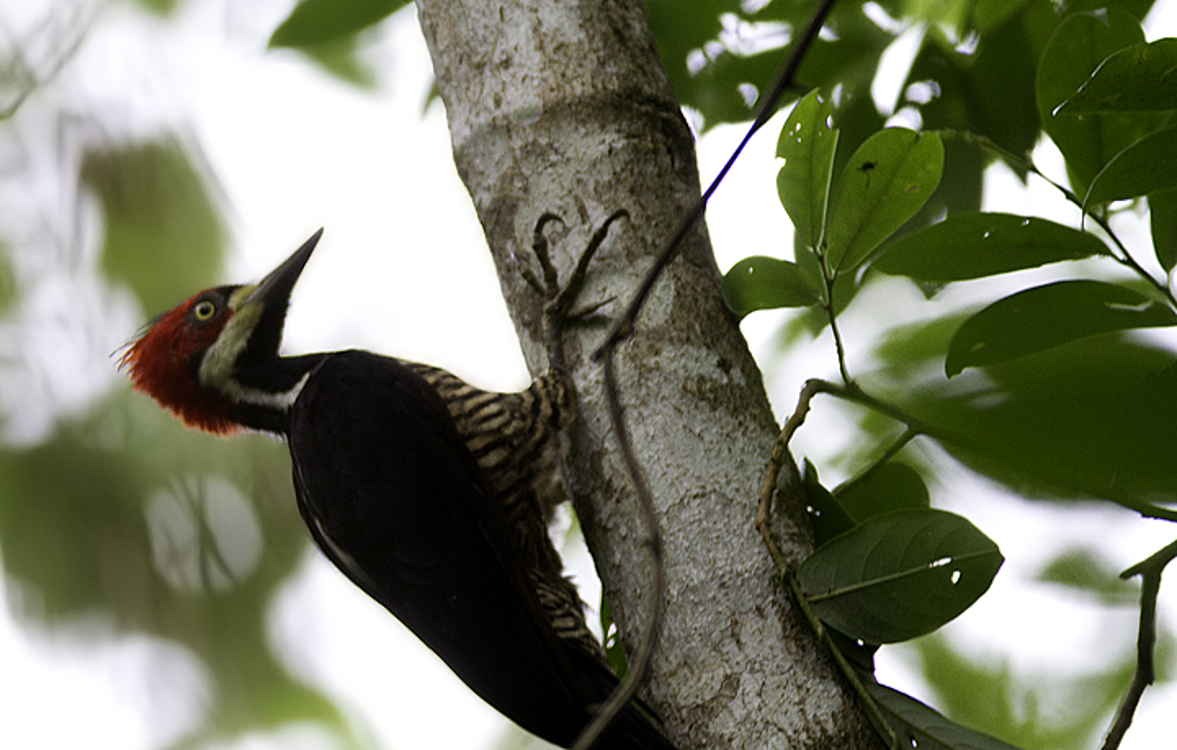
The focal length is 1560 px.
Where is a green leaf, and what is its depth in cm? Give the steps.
Position in the image: (984, 247)
Endpoints: (872, 263), (1102, 242)
Size in the image = √((1102 - 872)² + (263 - 242)²) = 231 px
Actual size ≈ 9.0 cm
Distance from the camera = focal length × actual size / size in the image = 1560 × 9.0 / 231 = 60.8 cm
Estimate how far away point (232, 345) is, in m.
0.841
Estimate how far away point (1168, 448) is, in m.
0.588
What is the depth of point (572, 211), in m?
0.675
